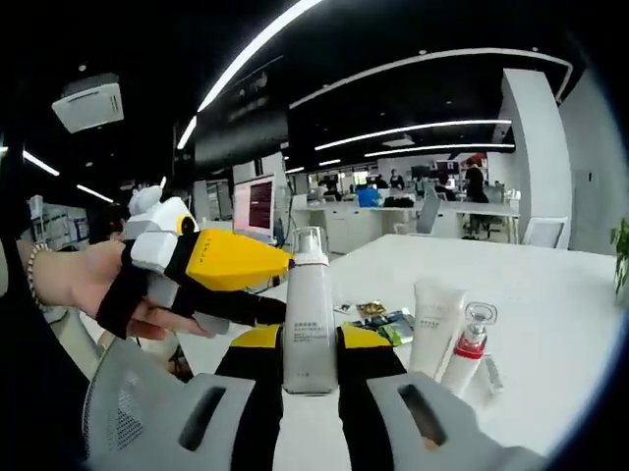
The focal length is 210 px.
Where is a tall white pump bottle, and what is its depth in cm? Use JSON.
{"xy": [310, 324], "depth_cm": 10.2}
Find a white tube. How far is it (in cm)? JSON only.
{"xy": [435, 327], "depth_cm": 18.3}
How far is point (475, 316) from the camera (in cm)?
15.1
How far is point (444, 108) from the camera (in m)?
3.03
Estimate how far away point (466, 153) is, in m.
4.09
